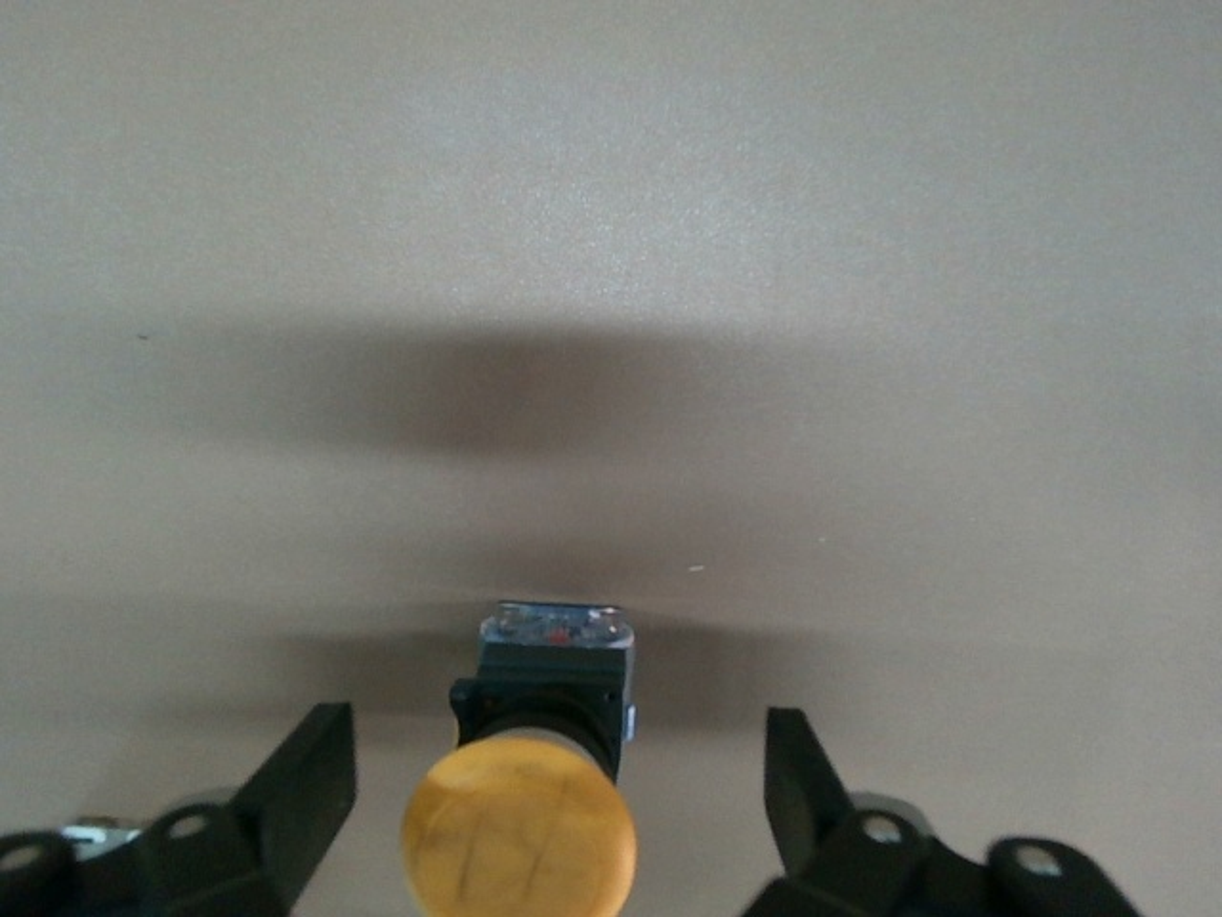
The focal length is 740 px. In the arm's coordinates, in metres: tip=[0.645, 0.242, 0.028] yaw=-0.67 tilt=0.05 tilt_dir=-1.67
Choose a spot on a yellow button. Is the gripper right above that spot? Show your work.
Yellow button: pixel (520, 830)
Going straight down, the gripper lands at: (567, 730)
Gap right in the picture ≈ -0.006 m
Gap up in the picture ≈ 0.009 m (as if seen from straight overhead; perspective puts the point's pixel below the landing spot)
Picture right, in the arm's axes = (cos(yaw), sin(yaw)) = (cos(-0.67), sin(-0.67)) = (0.784, -0.621)
Picture up, in the arm's axes = (-sin(yaw), cos(yaw)) = (0.621, 0.784)
Move = gap right · picture right + gap up · picture up = -0.006 · (0.784, -0.621) + 0.009 · (0.621, 0.784) = (0.001, 0.011) m
Target = tip + move = (0.645, 0.242) + (0.001, 0.011) = (0.646, 0.253) m
Length of the move = √(0.001² + 0.011²) = 0.011 m
Lined up (within 0.02 m)? 0.011 < 0.02, so yes
